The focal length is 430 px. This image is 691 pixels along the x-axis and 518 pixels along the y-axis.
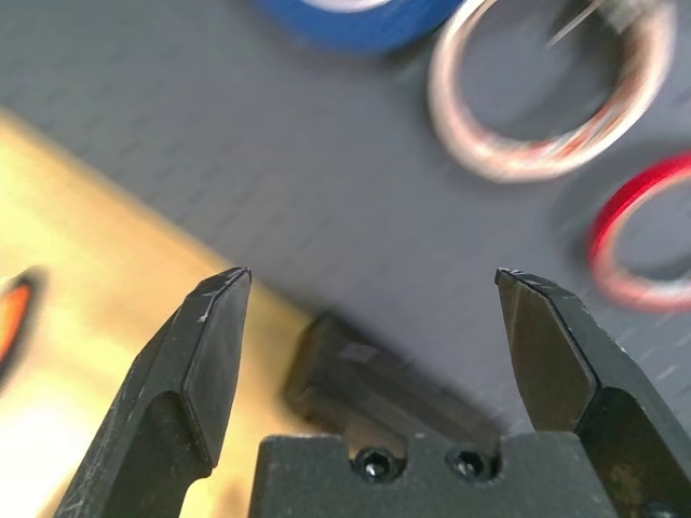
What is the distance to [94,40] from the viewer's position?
0.232 m

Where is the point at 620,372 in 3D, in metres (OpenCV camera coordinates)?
(0.052, 0.022, 0.079)

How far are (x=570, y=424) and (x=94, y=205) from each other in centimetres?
28.1

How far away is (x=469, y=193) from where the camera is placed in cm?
24.1

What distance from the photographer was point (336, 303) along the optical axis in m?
0.314

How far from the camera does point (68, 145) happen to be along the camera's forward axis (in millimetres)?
277

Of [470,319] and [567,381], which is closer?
[567,381]

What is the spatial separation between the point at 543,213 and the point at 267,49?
0.172m

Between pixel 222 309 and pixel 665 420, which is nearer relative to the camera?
pixel 665 420

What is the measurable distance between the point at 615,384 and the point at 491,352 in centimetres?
25.0

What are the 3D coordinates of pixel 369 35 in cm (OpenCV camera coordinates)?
(1.3, -9.9, 19.1)

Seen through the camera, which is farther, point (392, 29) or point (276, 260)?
point (276, 260)

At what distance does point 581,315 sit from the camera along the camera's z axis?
9.4 cm

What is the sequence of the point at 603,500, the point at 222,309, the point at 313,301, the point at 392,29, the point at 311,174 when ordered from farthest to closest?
1. the point at 313,301
2. the point at 311,174
3. the point at 392,29
4. the point at 222,309
5. the point at 603,500

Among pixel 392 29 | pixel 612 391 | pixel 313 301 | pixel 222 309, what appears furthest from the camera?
pixel 313 301

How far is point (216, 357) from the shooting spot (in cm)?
9.4

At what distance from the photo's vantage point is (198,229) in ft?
0.977

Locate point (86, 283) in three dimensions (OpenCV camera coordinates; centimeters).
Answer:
(-14.3, 1.5, 23.9)

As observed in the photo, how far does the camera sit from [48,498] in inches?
7.04

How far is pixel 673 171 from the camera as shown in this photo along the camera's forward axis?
7.87 inches

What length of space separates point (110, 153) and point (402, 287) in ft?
0.691

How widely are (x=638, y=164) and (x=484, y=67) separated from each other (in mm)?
93
